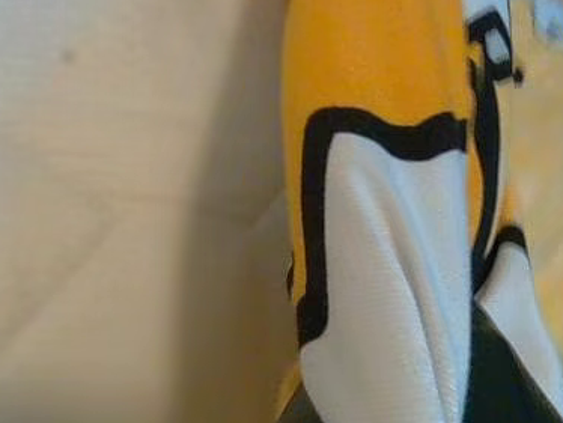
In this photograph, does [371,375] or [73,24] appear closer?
[371,375]

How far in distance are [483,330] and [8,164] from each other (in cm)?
10.5

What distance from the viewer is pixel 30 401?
0.370 feet

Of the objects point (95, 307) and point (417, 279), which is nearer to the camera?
point (417, 279)

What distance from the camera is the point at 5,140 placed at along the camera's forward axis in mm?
137

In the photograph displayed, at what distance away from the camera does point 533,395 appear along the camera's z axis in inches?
2.49

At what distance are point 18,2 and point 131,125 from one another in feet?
0.125

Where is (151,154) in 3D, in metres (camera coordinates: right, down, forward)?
(-0.032, -0.014, 0.157)

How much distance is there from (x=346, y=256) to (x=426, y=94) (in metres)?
0.032

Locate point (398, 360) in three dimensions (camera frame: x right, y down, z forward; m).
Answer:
(0.012, 0.016, 0.063)

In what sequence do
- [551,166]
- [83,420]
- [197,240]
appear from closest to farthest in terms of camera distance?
1. [83,420]
2. [197,240]
3. [551,166]

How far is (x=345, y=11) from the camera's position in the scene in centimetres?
10.1

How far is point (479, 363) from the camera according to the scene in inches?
2.59

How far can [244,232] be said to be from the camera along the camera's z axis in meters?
0.161

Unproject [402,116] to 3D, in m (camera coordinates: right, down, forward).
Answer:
(0.017, -0.013, 0.085)

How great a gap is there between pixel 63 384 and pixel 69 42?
0.085 meters

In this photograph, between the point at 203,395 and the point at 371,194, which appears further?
the point at 203,395

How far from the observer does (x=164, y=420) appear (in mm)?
123

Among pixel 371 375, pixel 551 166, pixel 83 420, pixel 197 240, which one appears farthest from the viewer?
pixel 551 166

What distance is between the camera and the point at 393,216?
73 mm

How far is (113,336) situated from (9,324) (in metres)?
0.019

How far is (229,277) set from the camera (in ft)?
0.495
